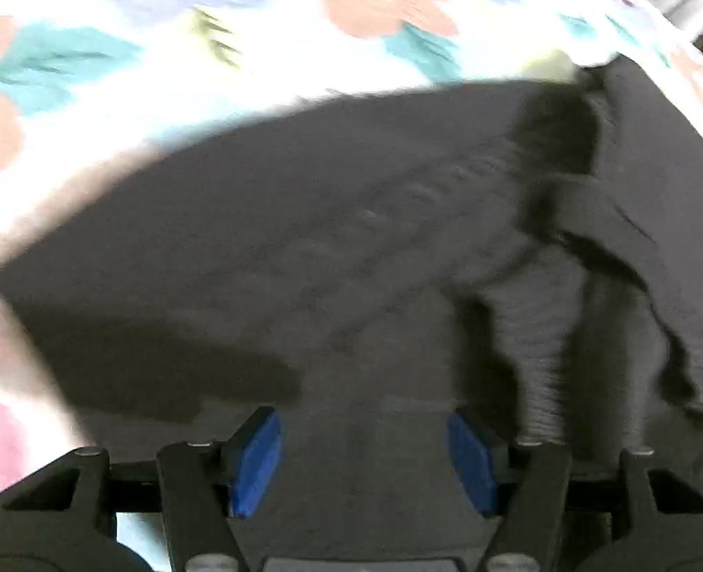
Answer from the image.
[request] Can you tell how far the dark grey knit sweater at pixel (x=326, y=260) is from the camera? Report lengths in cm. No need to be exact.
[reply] 23
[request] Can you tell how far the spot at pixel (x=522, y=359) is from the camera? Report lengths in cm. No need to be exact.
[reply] 24
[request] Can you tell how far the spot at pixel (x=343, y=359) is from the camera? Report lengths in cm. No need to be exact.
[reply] 21
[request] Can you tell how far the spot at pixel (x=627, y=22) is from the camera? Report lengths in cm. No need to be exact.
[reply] 60
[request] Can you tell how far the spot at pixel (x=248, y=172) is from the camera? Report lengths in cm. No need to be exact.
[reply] 23
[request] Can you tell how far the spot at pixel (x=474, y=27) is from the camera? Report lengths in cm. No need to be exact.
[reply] 39
